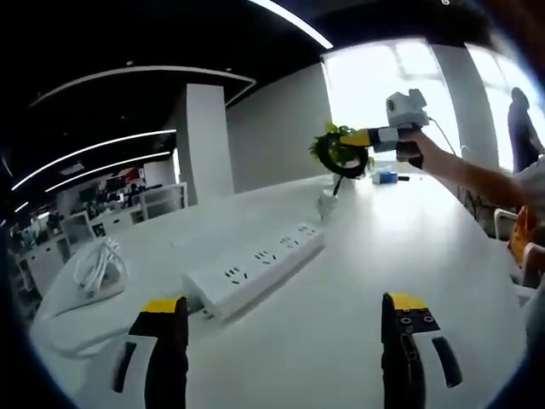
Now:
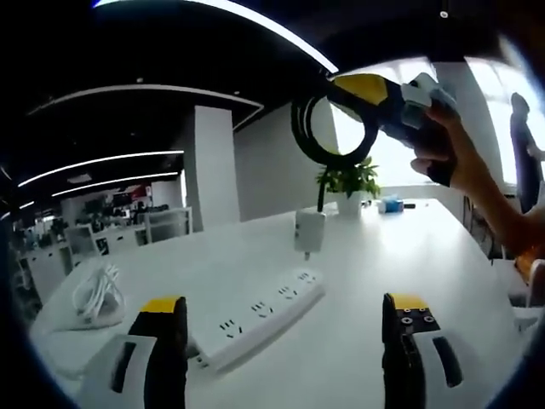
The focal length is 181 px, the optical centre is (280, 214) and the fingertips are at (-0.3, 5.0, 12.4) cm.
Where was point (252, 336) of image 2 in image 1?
[257, 284]
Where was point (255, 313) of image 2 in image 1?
[258, 261]
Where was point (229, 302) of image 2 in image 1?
[232, 253]
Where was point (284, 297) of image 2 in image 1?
[286, 246]
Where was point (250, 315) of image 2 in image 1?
[255, 262]
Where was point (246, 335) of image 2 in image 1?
[251, 283]
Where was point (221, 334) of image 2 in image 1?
[227, 281]
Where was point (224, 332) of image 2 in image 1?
[229, 279]
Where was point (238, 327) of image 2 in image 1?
[243, 274]
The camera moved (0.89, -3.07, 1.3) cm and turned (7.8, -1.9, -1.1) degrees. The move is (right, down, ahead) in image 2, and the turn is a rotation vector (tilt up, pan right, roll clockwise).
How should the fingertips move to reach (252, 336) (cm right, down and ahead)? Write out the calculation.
Same point in image 1: (257, 284)
Lens distortion: too large to triangulate
Depth ≈ 15.0 cm
Right of the camera ≈ -2.8 cm
Down from the camera ≈ 12.3 cm
Offset = (right, down, depth) - fingertips = (-2.8, 12.3, 15.0) - (-0.3, 5.0, 12.4) = (-2.5, 7.3, 2.6) cm
Would the fingertips close on that exact spot? no
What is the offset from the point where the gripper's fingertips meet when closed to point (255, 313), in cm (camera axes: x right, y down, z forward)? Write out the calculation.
Same point in image 1: (258, 261)
Lens distortion: too large to triangulate
Depth ≈ 17.7 cm
Right of the camera ≈ -2.8 cm
Down from the camera ≈ 11.0 cm
Offset = (right, down, depth) - fingertips = (-2.8, 11.0, 17.7) - (-0.3, 5.0, 12.4) = (-2.5, 6.0, 5.3) cm
Would the fingertips close on that exact spot? no
